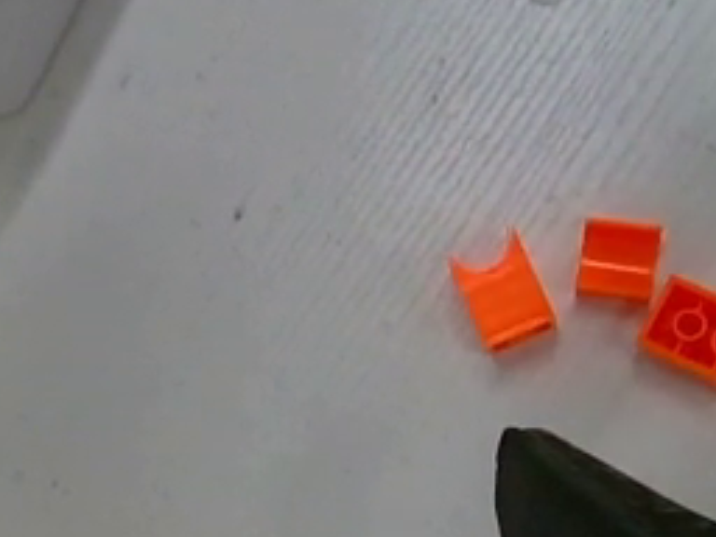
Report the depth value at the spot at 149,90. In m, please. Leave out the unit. 0.28
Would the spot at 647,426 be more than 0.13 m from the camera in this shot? Yes
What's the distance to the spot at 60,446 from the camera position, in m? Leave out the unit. 0.27
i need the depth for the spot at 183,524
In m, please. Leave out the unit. 0.26
